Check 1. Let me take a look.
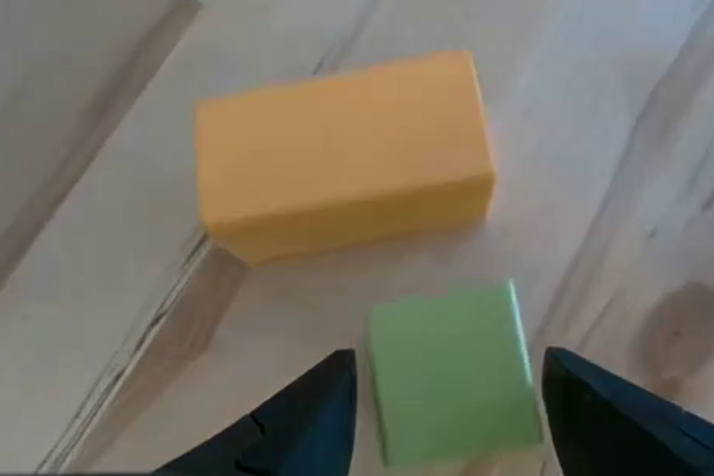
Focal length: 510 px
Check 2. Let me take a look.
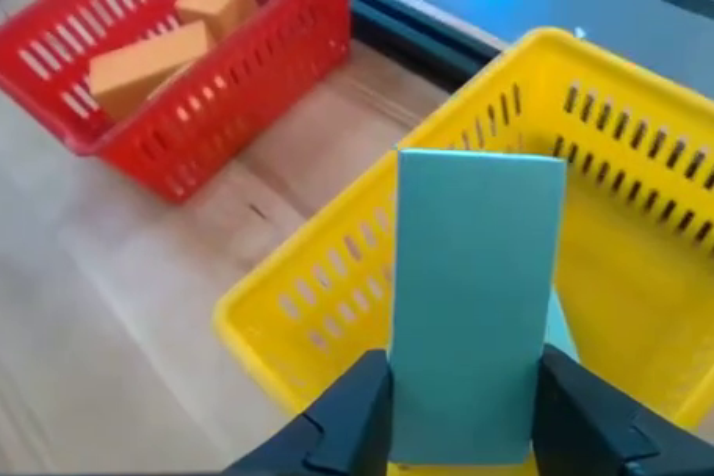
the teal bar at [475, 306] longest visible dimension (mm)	58
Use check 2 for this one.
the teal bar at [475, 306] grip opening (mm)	28
